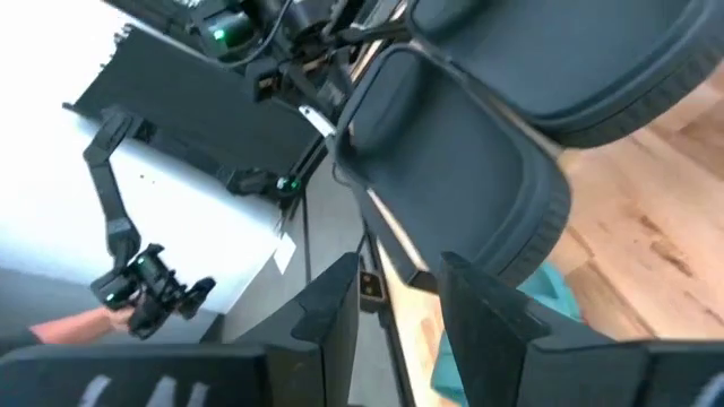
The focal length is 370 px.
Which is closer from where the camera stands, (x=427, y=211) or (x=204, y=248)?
(x=427, y=211)

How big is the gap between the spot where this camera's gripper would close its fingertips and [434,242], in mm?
79

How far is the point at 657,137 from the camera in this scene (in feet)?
0.93

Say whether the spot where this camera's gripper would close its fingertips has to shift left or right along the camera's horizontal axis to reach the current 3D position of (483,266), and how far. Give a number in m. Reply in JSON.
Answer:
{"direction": "right", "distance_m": 0.035}

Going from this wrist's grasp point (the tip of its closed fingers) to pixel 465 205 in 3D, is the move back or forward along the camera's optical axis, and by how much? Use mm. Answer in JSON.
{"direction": "forward", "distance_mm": 68}

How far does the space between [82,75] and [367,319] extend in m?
3.39

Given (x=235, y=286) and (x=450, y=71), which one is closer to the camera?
(x=450, y=71)

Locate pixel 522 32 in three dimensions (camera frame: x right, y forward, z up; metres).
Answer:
(0.075, 0.180, 0.085)

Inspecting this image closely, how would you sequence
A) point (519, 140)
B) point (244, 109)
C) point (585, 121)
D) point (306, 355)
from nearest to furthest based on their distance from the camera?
point (306, 355) < point (585, 121) < point (519, 140) < point (244, 109)

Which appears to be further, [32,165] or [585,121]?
[32,165]

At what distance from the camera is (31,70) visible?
2.65 meters

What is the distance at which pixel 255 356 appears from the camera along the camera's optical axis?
34mm

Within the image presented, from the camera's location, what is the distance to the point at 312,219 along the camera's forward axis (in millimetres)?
2924

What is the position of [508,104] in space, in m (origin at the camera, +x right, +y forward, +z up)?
(0.064, 0.169, 0.047)

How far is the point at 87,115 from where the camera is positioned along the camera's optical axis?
2.69 m

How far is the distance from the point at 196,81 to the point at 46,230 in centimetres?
163.7

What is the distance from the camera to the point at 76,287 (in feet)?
10.22

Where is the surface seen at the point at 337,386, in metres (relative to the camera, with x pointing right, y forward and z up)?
(-0.006, 0.069, -0.034)

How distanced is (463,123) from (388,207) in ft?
0.21

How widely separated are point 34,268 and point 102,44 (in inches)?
74.70

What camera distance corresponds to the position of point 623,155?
29.9cm

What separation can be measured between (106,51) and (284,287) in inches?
93.81

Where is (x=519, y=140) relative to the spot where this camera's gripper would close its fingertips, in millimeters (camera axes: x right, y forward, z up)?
(53, 45, 46)

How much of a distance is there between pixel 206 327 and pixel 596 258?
167.92 inches

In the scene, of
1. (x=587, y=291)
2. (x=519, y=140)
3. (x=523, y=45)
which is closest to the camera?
(x=519, y=140)

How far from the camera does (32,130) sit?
254.6 centimetres

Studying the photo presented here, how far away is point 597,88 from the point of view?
0.422 ft
